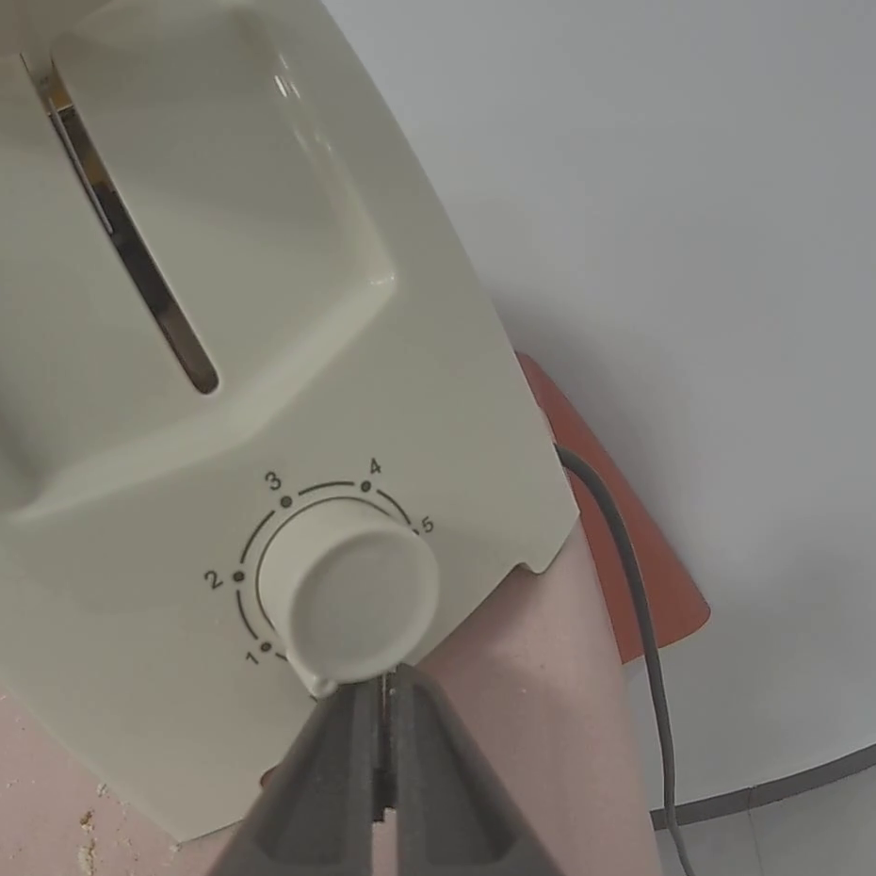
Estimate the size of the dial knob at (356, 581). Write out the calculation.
Actual size: about 2.9 cm
Edge pixels: (274, 638), (422, 537)
Size in the image = sqrt((422 - 274)^2 + (638 - 537)^2) = 179 px
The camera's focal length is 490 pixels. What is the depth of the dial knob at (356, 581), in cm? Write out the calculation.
Distance from the camera = focal length * actual size / size in the image = 490 * 2.9 / 179 = 7.9 cm
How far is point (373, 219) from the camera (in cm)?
9.2
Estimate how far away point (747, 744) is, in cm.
37.9
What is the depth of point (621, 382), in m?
0.27
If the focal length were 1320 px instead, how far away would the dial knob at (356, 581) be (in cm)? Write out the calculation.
Distance from the camera = focal length * actual size / size in the image = 1320 * 2.9 / 179 = 21.4 cm
